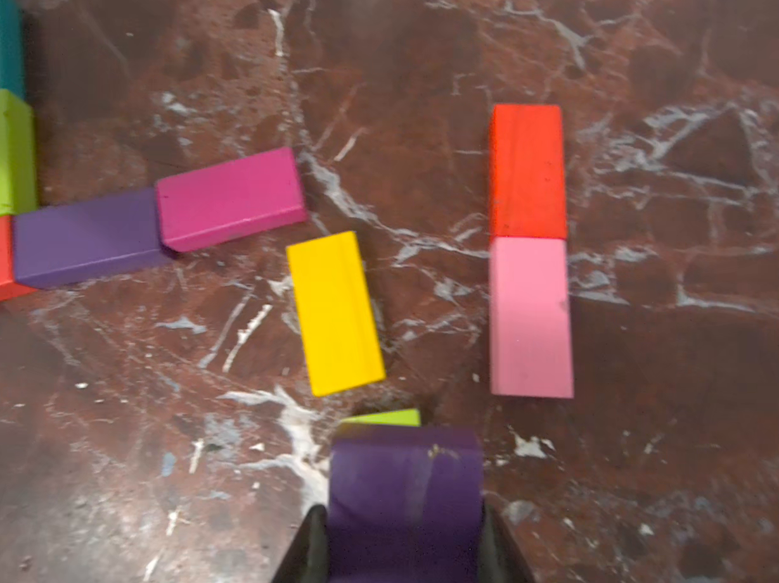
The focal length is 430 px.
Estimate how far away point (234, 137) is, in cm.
20.7
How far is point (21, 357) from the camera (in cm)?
18.5
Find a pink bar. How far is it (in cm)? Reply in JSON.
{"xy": [530, 317], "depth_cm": 17.1}
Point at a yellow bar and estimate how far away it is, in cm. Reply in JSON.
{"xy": [337, 312], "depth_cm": 17.3}
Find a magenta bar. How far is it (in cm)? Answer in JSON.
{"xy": [230, 197], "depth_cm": 18.5}
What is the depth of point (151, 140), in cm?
20.7
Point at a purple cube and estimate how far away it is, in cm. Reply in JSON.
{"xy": [405, 490], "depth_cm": 8.6}
